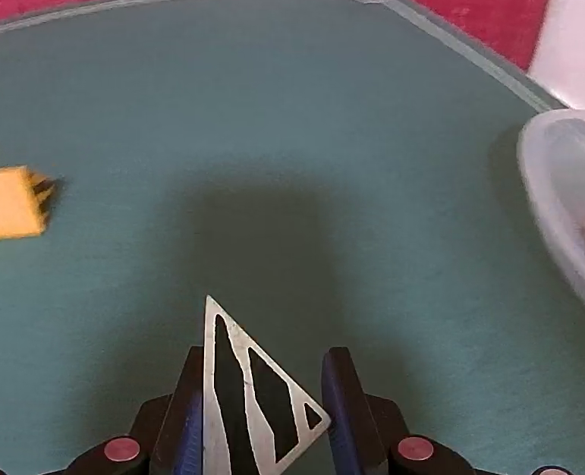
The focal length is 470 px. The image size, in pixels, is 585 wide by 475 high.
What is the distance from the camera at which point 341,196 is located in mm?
244

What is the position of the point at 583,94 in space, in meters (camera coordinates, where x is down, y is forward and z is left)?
(-0.301, 0.820, -0.617)

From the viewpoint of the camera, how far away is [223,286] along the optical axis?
19.6cm

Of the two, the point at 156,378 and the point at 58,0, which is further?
the point at 58,0

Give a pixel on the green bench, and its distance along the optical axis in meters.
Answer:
[117, 129], 0.271 meters

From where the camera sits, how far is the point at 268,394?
0.325ft

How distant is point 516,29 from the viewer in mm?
809

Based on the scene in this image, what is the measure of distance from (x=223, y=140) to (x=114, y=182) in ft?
0.228

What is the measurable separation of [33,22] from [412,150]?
39.9 cm

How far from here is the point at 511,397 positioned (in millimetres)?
169

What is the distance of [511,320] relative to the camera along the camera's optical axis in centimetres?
19.7

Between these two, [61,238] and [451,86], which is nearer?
[61,238]

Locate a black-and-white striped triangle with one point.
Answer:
[251,414]

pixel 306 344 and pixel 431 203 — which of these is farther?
pixel 431 203

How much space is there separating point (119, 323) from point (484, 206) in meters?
0.201

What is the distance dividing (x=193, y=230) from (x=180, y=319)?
5.0 centimetres

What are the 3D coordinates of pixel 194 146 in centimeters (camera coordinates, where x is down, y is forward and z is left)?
(-5.3, 26.4, 5.6)

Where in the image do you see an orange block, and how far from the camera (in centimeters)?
[4,202], 18.2 centimeters

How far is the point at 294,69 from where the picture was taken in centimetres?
34.6

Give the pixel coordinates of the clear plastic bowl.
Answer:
[559, 190]

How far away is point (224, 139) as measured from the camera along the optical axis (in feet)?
0.892
